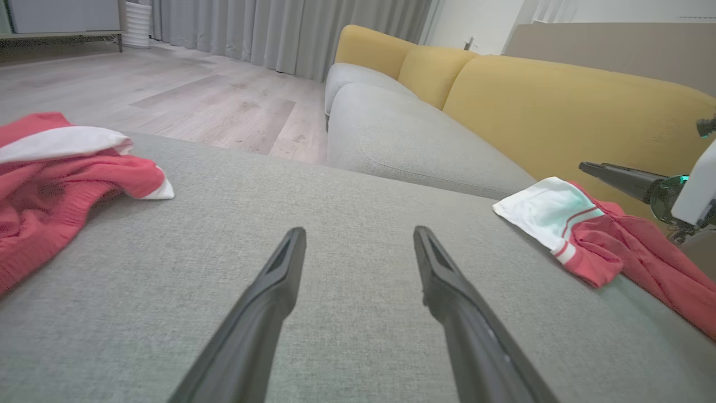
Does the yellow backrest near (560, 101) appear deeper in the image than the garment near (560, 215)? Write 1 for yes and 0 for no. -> 1
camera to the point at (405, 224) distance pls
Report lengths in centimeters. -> about 28.9 cm
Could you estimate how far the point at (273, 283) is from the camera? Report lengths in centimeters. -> about 7.4 cm
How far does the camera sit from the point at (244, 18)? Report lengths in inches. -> about 115.5 in
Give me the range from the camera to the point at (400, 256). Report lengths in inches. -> about 9.5 in
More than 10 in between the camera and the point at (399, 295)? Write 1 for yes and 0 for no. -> 0
